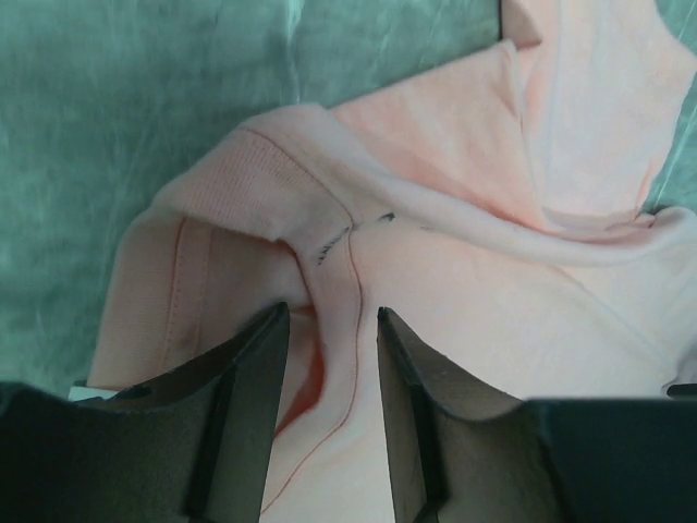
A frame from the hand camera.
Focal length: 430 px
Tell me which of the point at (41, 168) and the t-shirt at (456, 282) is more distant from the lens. The t-shirt at (456, 282)
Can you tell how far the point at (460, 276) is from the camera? Approximately 0.203 m
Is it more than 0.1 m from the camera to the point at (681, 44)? Yes
